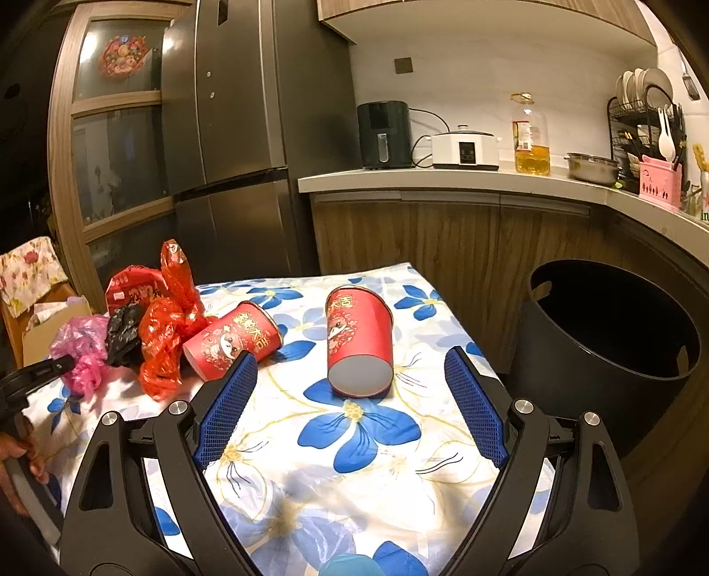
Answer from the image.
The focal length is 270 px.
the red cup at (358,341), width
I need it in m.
0.055 m
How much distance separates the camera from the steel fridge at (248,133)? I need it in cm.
72.9 cm
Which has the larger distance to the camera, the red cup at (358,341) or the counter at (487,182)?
the counter
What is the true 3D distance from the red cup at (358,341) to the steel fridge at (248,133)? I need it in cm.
81.4 cm
